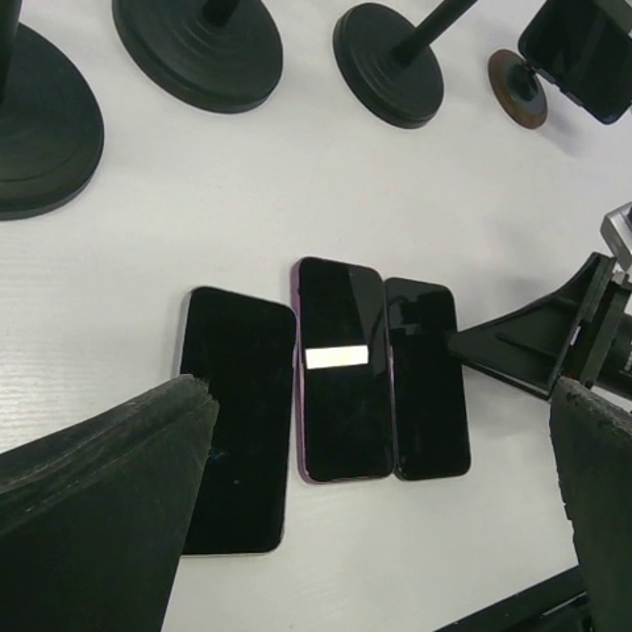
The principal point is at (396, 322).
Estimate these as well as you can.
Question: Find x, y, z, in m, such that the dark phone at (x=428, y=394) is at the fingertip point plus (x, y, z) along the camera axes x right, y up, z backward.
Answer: (0.028, -0.036, -0.269)

